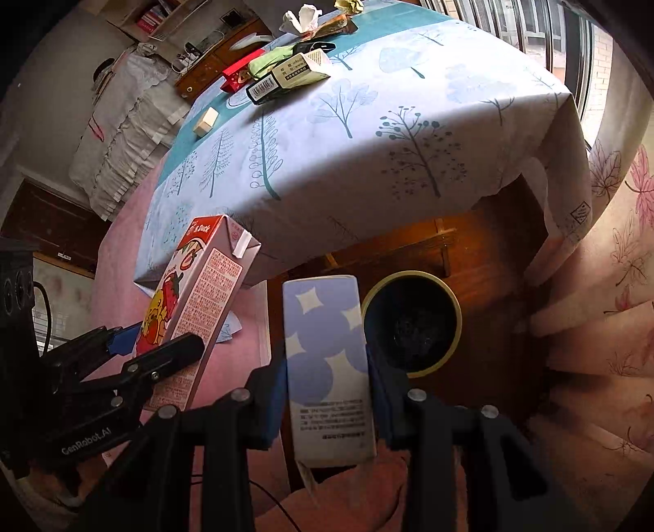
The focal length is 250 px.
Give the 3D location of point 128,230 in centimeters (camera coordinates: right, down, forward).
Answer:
(-98.9, -25.6, 92.9)

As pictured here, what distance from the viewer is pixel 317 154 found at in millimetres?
198

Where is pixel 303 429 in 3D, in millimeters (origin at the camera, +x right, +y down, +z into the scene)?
(-10, 62, 93)

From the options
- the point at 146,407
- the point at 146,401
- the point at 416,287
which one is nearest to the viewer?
the point at 146,401

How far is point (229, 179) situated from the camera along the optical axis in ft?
0.844

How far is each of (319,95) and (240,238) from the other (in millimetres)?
206

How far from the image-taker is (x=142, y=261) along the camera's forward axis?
0.349 m

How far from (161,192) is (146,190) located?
2.715 feet

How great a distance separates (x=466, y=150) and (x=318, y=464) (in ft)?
0.834

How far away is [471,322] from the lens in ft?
2.184

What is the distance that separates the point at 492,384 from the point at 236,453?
2.578 feet

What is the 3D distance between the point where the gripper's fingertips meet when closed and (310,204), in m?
0.159

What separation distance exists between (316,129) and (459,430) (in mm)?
251

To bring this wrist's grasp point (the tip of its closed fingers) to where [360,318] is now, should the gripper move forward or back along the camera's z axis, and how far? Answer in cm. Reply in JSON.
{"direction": "back", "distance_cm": 2.0}

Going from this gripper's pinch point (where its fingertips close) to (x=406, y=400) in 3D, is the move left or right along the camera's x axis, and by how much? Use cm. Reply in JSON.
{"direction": "right", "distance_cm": 2.6}

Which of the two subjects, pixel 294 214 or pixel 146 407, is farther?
pixel 294 214

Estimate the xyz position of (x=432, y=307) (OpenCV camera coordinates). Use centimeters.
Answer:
(30.1, 7.5, 67.6)

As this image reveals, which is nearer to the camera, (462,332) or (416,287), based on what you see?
(416,287)

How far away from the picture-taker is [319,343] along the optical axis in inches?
4.16

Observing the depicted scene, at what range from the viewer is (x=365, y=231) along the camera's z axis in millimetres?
306

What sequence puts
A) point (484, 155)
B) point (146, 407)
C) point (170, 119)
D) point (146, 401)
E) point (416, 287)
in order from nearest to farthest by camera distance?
point (146, 401)
point (146, 407)
point (484, 155)
point (416, 287)
point (170, 119)

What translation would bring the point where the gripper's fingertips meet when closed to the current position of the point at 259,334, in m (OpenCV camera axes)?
(-0.177, 0.101, 0.494)

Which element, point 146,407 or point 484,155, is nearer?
point 146,407

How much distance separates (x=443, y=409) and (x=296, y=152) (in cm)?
22.9

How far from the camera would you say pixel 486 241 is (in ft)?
2.287

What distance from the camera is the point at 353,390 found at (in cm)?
9.8

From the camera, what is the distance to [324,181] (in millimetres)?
212
